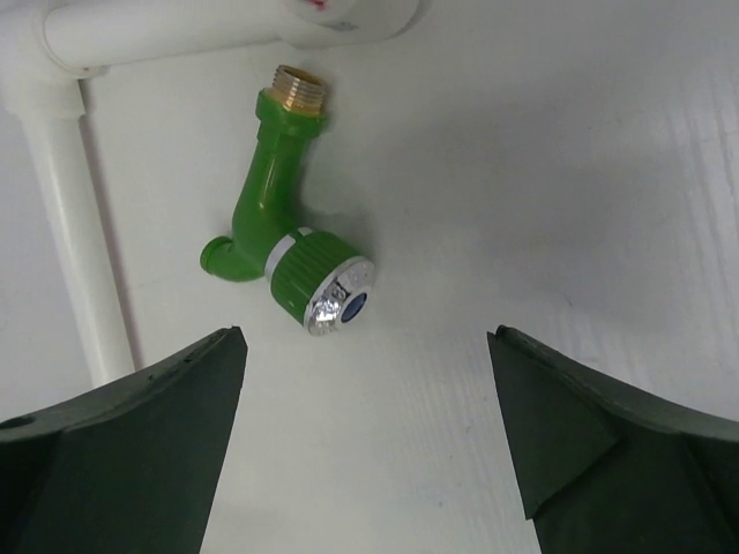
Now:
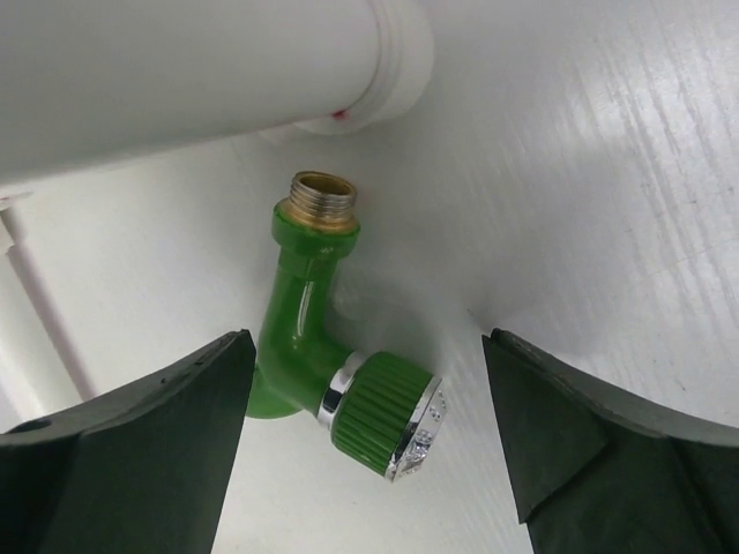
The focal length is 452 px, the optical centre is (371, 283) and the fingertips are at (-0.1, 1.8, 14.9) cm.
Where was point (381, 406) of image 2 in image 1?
[310, 263]
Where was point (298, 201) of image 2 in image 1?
[277, 84]
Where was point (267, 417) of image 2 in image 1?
[237, 280]
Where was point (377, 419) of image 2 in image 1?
[303, 273]
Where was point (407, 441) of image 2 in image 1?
[320, 290]
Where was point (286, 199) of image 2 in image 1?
[272, 84]
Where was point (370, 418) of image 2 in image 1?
[299, 271]
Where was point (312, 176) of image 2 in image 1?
[296, 70]
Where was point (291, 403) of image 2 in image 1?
[255, 266]
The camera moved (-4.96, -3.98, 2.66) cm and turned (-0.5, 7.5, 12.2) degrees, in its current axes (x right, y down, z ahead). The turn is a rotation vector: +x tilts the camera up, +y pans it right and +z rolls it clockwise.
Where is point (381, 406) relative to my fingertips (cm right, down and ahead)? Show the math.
Same point in image 1: (310, 263)
Lens distortion: small
Corrected for the turn = (310, 263) rotated by (0.5, -7.5, -12.2) degrees = (245, 279)
Disparity in x = 245 - 381 = -136 px
Pixels from centre = 245 - 371 = -126 px
Depth = (focal length × move right - pixels from centre × move ahead) / disparity = (452 × (-4.96) - (-126) × 2.66) / (-136) = (-2241.92 - (-335.16)) / (-136) = -1906.76 / (-136) = 14.0 cm
Right of the camera = (x - centre x) × depth / focal length = (381 - 371) × 14.0 / 452 = 0.3 cm
Down from the camera = (y - centre y) × depth / focal length = (406 - 283) × 14.0 / 452 = 3.8 cm
Offset = (right, down, depth) - fingertips = (0.3, 3.8, 14.0) - (-0.1, 1.8, 14.9) = (0.4, 2.0, -0.9) cm
If I closed now, would that point be between the fingertips? yes
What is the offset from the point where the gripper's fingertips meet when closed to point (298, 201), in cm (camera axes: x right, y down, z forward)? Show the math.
Same point in image 1: (277, 84)
Lens distortion: small
Corrected for the turn = (277, 84) rotated by (0.5, -7.5, -12.2) degrees = (170, 103)
Disparity in x = 170 - 298 = -128 px
Pixels from centre = 170 - 371 = -201 px
Depth = (focal length × move right - pixels from centre × move ahead) / disparity = (452 × (-4.96) - (-201) × 2.66) / (-128) = (-2241.92 - (-534.66)) / (-128) = -1707.26 / (-128) = 13.3 cm
Right of the camera = (x - centre x) × depth / focal length = (298 - 371) × 13.3 / 452 = -2.1 cm
Down from the camera = (y - centre y) × depth / focal length = (201 - 283) × 13.3 / 452 = -2.4 cm
Offset = (right, down, depth) - fingertips = (-2.1, -2.4, 13.3) - (-0.1, 1.8, 14.9) = (-2.0, -4.2, -1.6) cm
If I closed now, would that point be between the fingertips? no
